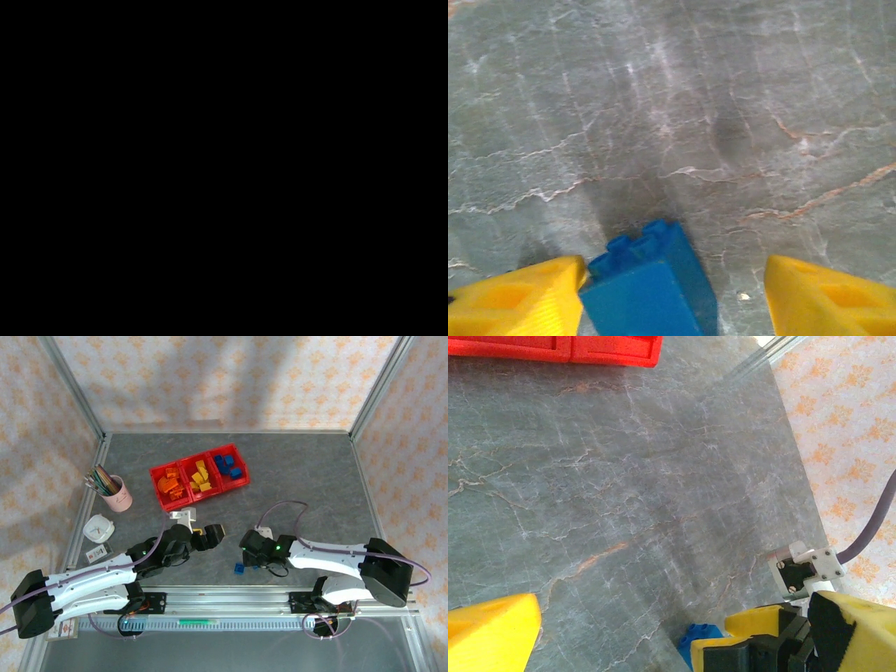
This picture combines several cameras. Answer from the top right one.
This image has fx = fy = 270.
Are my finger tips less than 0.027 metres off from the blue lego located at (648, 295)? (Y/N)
Y.

